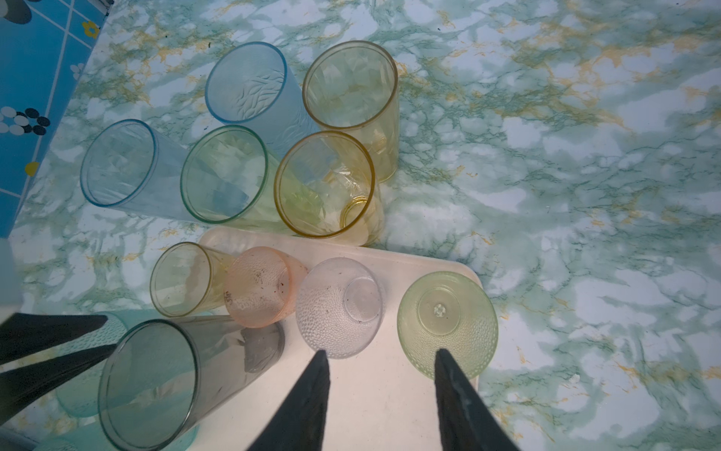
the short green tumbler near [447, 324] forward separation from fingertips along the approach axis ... 79 mm.
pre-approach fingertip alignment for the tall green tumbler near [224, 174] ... Left: 150 mm / up: 13 mm.
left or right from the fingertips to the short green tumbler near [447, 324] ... Right.
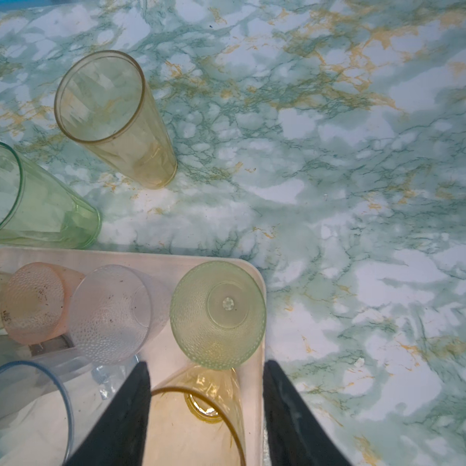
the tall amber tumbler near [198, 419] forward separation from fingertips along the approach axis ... 101 mm.
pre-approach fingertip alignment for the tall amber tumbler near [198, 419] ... Left: 6 mm / down: 214 mm.
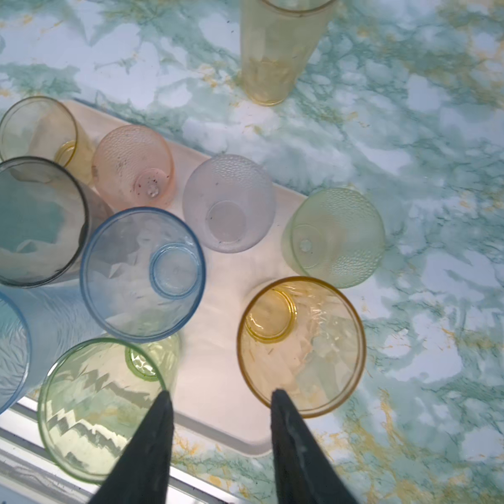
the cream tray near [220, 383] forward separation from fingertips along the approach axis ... 153 mm.
